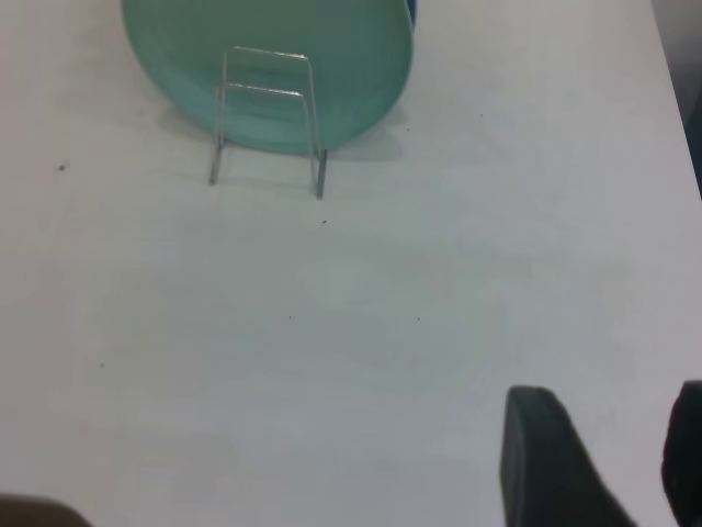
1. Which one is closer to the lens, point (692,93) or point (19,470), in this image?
point (19,470)
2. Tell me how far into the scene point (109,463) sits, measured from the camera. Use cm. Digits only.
41.0
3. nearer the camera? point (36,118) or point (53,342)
point (53,342)
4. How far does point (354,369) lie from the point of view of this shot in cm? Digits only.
45.3
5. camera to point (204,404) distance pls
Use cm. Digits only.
43.3
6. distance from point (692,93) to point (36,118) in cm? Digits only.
76.4
